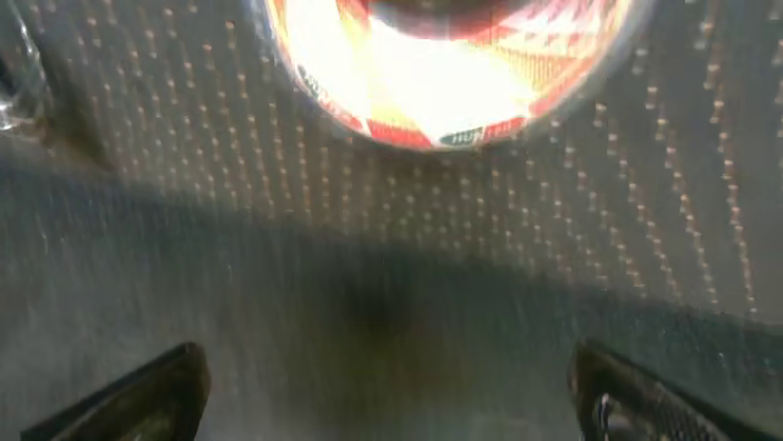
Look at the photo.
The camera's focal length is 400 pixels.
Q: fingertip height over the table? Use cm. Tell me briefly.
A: The tool tip's height over the table is 15.3 centimeters.
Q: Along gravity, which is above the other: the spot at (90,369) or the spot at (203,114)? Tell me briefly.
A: Of the spot at (90,369) and the spot at (203,114), the spot at (203,114) is higher.
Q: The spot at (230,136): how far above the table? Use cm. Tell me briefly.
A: The spot at (230,136) is 7.4 centimeters above the table.
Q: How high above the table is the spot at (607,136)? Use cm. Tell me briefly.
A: The spot at (607,136) is 12.8 centimeters above the table.
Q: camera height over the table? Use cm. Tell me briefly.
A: The lens's height over the table is 25.5 centimeters.
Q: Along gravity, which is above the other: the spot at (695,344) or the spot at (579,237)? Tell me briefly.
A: Of the spot at (695,344) and the spot at (579,237), the spot at (579,237) is higher.
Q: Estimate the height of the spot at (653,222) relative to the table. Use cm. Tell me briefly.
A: Measured up from the table, the spot at (653,222) is at 7.9 centimeters.
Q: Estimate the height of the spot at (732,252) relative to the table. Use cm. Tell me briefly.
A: The spot at (732,252) is 6.8 centimeters above the table.
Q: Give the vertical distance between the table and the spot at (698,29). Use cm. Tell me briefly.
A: Relative to the table, the height of the spot at (698,29) is 17.6 centimeters.
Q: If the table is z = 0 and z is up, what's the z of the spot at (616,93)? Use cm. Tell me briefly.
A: The spot at (616,93) is 14.9 centimeters above the table.
